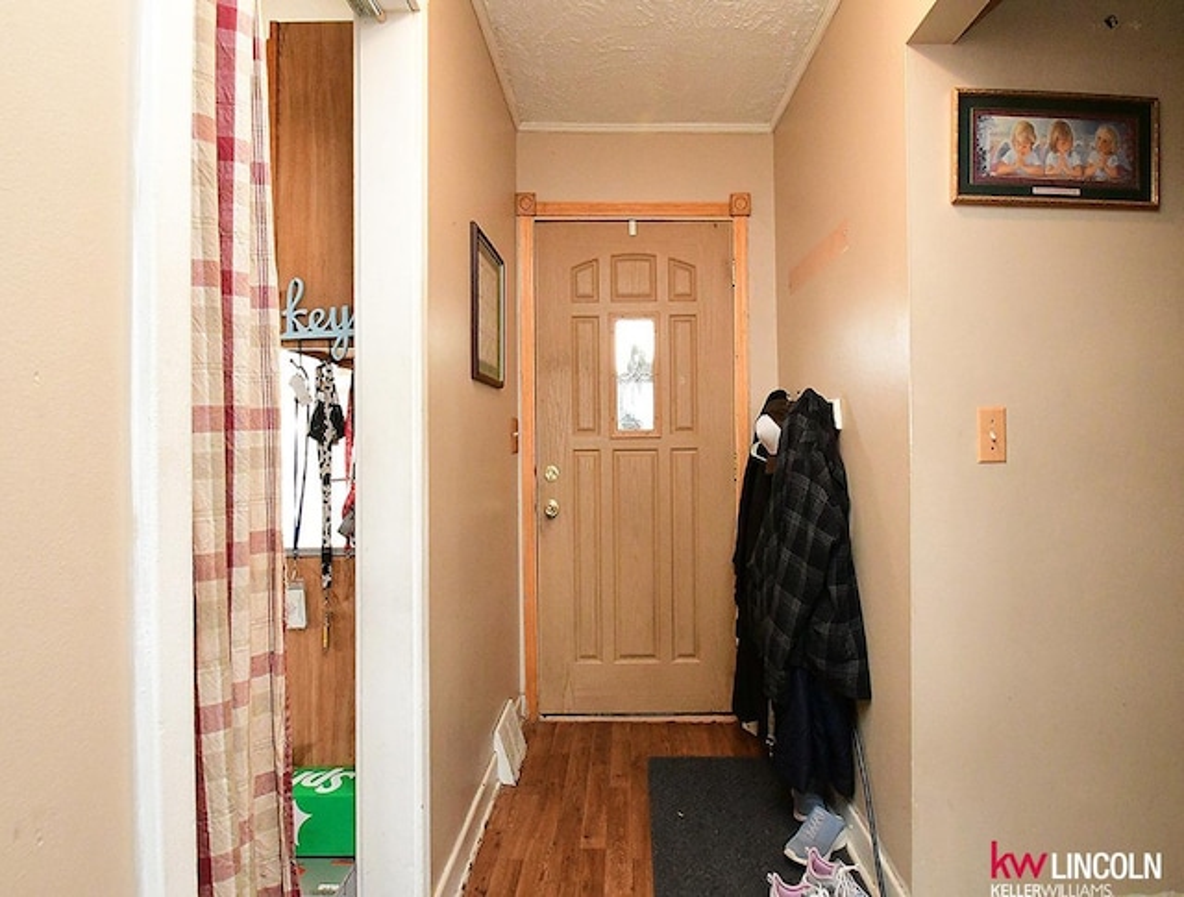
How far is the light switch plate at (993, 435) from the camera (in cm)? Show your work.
Endpoints: (991, 406), (991, 464)
Physical size ≈ 13.8 cm
Size in the image = 464 - 406 = 58 px
Focal length ≈ 640 px
Depth = focal length · physical size / size in the image = 640 · 13.8 / 58 = 152.3 cm
